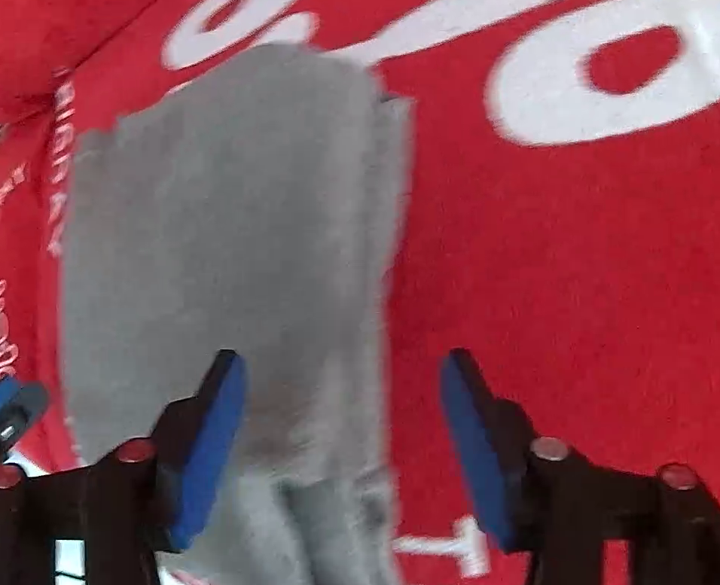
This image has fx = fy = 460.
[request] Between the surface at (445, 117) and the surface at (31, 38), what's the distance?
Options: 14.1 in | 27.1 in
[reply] 14.1 in
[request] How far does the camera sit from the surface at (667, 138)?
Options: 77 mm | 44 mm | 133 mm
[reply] 133 mm
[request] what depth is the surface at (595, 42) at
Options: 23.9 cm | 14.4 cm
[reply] 14.4 cm
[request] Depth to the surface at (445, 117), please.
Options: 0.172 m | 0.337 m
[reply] 0.172 m
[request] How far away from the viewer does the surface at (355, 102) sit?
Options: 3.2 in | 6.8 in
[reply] 6.8 in
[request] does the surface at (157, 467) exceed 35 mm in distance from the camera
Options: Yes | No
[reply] Yes
